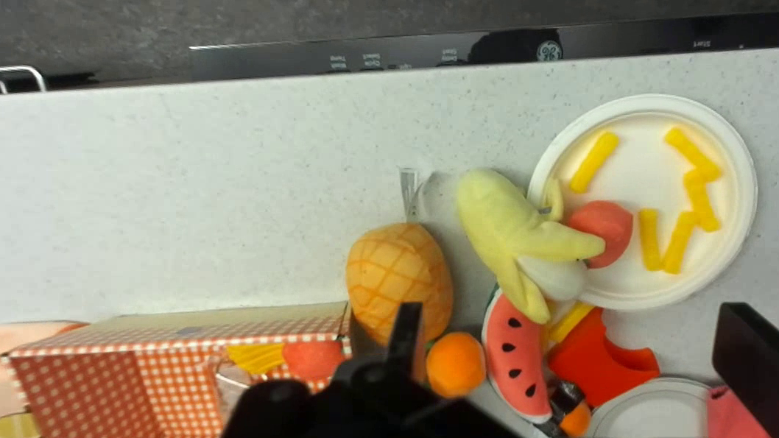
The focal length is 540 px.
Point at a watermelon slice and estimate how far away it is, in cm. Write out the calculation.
Location: (516, 364)
Opposite edges: (486, 361), (543, 354)
Apparent size = sqrt((543 - 486)**2 + (361 - 354)**2) = 57 px
Real size ~ 4.8 cm
Depth = focal length * real size / apparent size = 540 * 4.8 / 57 = 45.5 cm
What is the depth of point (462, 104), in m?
0.418
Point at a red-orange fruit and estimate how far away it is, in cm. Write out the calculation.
Location: (606, 232)
Opposite edges: (590, 202), (619, 258)
Apparent size = sqrt((619 - 590)**2 + (258 - 202)**2) = 63 px
Real size ~ 4.6 cm
Depth = focal length * real size / apparent size = 540 * 4.6 / 63 = 39.4 cm
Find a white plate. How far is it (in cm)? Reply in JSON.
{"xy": [649, 106], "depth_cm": 39.3}
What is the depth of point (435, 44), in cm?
46.1
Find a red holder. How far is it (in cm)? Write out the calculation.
Location: (598, 359)
Opposite edges: (570, 332), (633, 388)
Apparent size = sqrt((633 - 570)**2 + (388 - 332)**2) = 84 px
Real size ~ 7.5 cm
Depth = focal length * real size / apparent size = 540 * 7.5 / 84 = 48.2 cm
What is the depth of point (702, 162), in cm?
41.2
